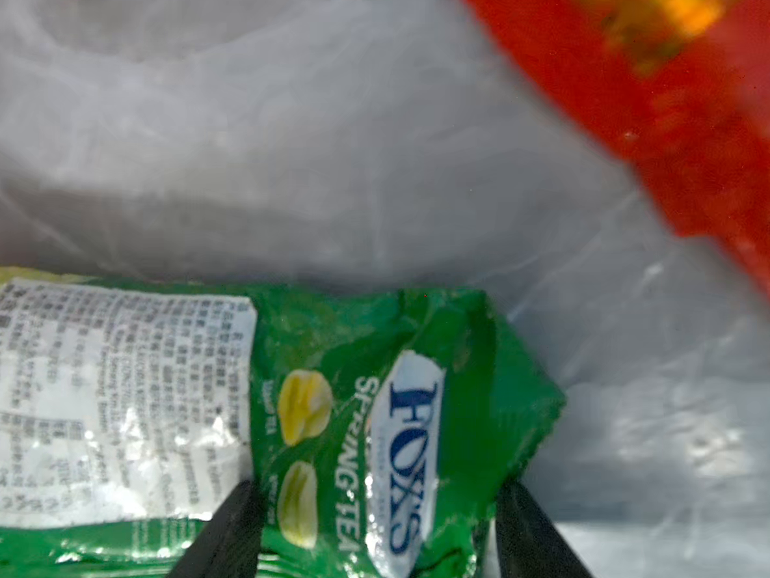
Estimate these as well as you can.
- hand-frame displacement to the dark green packet at pixel (106, 403): left 5.1 centimetres, up 2.6 centimetres and forward 0.2 centimetres
